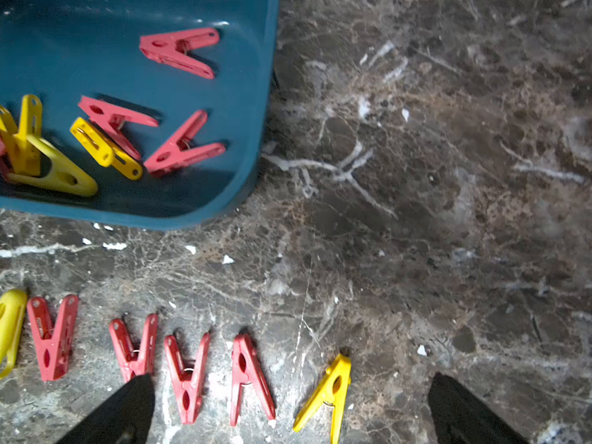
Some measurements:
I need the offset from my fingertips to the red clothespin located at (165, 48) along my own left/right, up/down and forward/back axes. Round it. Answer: left: 9 cm; up: 11 cm; forward: 17 cm
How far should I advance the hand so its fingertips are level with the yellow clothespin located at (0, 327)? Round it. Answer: about 8 cm
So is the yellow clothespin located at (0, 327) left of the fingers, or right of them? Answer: left
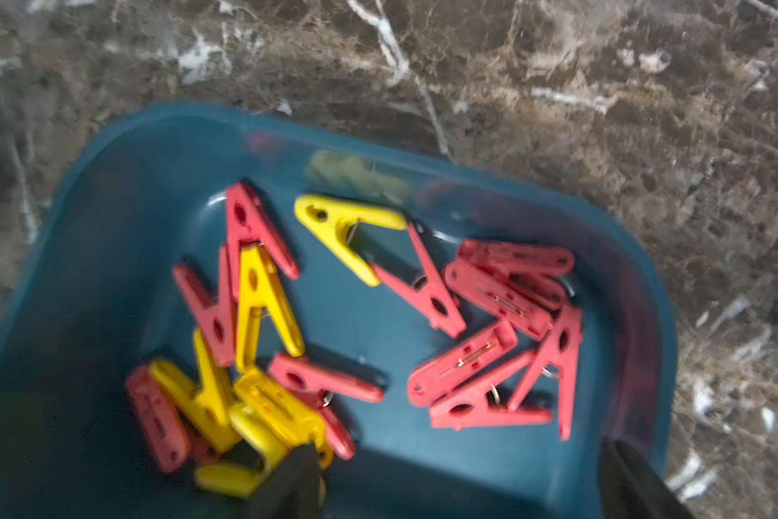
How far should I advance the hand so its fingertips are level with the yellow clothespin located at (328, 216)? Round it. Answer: about 13 cm
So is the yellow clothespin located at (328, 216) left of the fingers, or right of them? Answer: left
